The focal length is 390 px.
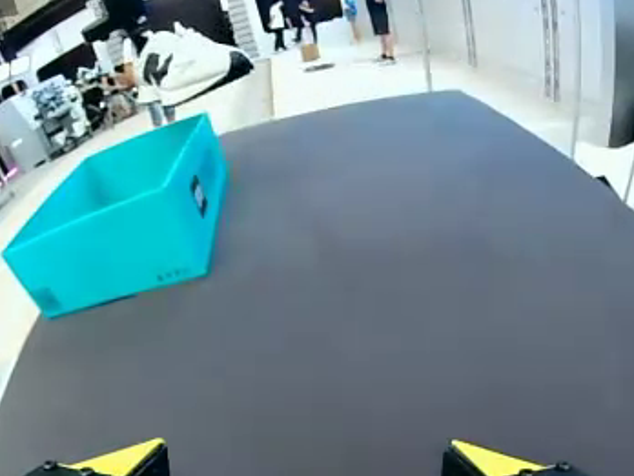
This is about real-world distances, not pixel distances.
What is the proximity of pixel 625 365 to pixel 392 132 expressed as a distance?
0.644m

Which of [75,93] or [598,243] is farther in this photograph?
[75,93]

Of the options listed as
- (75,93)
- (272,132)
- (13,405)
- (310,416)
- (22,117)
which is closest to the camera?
(310,416)

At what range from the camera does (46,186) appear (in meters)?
4.470

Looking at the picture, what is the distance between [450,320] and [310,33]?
24.886ft

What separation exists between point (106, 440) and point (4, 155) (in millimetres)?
7583

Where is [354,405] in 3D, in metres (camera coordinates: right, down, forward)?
(0.032, 0.141, 0.304)

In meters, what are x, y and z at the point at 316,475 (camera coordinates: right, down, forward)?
(0.000, 0.181, 0.257)

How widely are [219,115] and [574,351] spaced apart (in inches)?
186.21

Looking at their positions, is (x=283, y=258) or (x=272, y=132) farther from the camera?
(x=272, y=132)

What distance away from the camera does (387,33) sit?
519.5cm

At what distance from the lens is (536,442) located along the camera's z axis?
23.6cm

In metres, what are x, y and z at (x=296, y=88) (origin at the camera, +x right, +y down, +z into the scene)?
(-0.267, -2.007, 4.883)

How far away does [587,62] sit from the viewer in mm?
2522

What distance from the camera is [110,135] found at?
5475 mm

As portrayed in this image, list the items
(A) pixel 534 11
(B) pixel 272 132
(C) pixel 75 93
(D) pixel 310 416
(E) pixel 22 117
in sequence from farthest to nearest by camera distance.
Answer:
(C) pixel 75 93
(E) pixel 22 117
(A) pixel 534 11
(B) pixel 272 132
(D) pixel 310 416

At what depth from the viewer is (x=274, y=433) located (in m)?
0.295

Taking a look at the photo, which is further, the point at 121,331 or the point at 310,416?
the point at 121,331

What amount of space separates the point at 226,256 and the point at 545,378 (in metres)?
0.422

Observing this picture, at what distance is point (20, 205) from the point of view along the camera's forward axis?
4.299m

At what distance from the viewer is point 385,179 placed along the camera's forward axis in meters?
0.624

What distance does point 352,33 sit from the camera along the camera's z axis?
22.372ft

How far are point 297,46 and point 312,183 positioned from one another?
7206 millimetres
